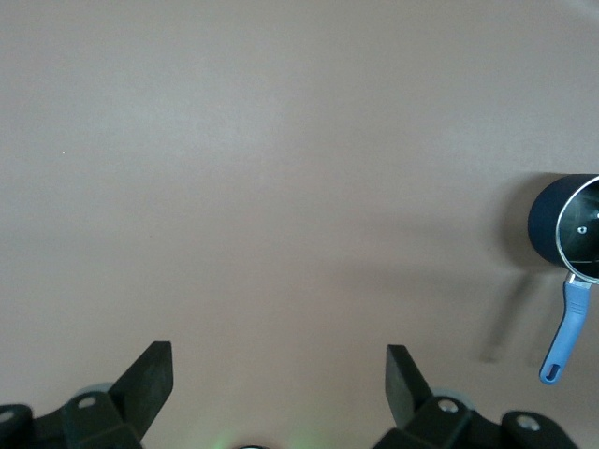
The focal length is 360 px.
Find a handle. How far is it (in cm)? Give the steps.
Location: (577, 290)
Edge pixels: (552, 383), (580, 279)
Size in the image = sqrt((580 - 552)^2 + (383 - 279)^2) = 108 px
Real size ≈ 17.0 cm
Depth = focal length * real size / size in the image = 360 * 17.0 / 108 = 56.7 cm
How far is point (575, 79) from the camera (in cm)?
58.1
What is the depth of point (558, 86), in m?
0.58
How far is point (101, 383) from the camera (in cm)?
69.2
